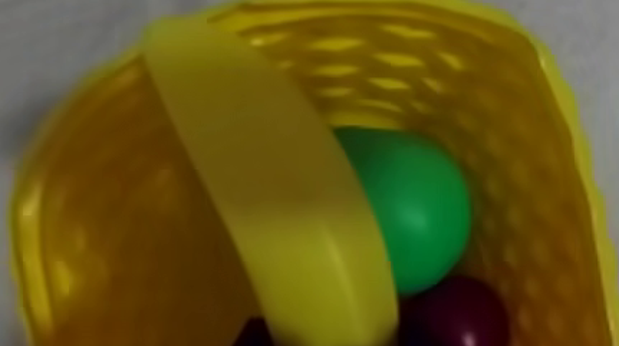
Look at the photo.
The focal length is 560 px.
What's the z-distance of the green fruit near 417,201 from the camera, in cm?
Roughly 22.2cm.
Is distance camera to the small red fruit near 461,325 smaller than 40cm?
Yes.
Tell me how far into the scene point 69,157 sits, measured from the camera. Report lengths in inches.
Roughly 7.5in.
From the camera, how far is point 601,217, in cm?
Roughly 16.6cm.
